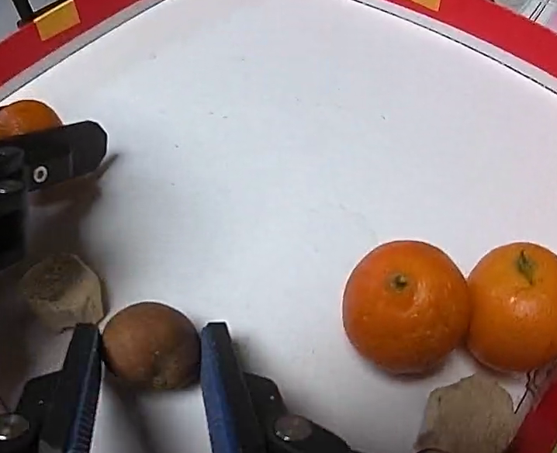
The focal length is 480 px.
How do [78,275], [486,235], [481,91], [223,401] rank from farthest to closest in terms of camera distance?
[481,91], [486,235], [78,275], [223,401]

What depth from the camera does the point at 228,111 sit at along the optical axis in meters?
0.191

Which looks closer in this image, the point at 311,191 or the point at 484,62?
the point at 311,191

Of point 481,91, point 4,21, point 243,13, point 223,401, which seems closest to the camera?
point 223,401

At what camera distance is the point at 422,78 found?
20.1 cm

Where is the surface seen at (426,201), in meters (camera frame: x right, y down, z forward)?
(0.052, -0.008, 0.161)

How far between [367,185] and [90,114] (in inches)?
4.79

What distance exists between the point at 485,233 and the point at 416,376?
5.7cm

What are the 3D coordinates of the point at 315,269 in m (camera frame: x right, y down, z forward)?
(0.012, 0.013, 0.147)

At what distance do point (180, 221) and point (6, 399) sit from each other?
82mm

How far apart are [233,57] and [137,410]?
6.36 inches

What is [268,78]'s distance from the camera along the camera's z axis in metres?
0.203

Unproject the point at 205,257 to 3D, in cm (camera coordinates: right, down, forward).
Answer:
(-2.3, 1.0, 15.0)

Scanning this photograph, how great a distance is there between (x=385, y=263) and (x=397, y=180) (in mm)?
61

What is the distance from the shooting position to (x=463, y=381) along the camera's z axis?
0.362 ft

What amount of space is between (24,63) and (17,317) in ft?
0.458

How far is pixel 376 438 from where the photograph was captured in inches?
4.58

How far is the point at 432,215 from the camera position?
0.517ft

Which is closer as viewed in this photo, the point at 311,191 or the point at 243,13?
the point at 311,191

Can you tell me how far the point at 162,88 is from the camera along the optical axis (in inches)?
7.97

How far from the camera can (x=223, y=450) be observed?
8.3cm

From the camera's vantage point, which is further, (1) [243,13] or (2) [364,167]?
(1) [243,13]

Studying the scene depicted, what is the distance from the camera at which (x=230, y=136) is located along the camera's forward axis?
0.182m
